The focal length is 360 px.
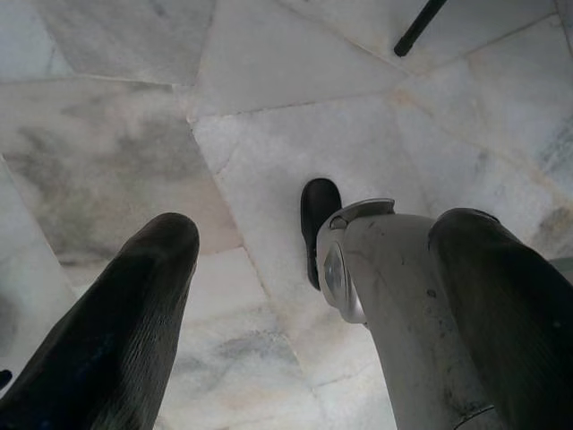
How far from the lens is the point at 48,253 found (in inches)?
22.83

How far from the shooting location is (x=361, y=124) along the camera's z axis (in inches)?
22.32

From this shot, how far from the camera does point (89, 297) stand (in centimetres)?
6.3

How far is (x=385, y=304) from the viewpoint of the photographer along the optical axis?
0.536 feet

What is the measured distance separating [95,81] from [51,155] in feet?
0.444

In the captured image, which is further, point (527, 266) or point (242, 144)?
point (242, 144)

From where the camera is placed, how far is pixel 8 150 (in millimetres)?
557

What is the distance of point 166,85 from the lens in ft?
1.794

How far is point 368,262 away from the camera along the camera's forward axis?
8.06 inches

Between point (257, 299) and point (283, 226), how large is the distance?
13.0 cm

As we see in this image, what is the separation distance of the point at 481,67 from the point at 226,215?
46.2 cm

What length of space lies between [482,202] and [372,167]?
191 millimetres

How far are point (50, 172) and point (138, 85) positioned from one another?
0.196m

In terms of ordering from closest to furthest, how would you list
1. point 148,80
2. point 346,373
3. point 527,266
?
point 527,266 → point 148,80 → point 346,373

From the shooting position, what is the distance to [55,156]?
1.833 ft

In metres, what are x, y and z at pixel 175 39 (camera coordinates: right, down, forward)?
(-0.171, -0.267, 0.538)

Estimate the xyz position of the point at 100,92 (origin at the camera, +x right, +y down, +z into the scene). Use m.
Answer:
(-0.288, -0.191, 0.546)

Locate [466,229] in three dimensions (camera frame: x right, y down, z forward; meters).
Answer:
(0.044, 0.003, 0.089)

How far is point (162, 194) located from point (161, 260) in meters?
0.528

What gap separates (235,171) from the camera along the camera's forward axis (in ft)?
1.870

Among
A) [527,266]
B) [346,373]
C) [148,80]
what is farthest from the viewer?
[346,373]

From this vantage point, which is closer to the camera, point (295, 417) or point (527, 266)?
point (527, 266)
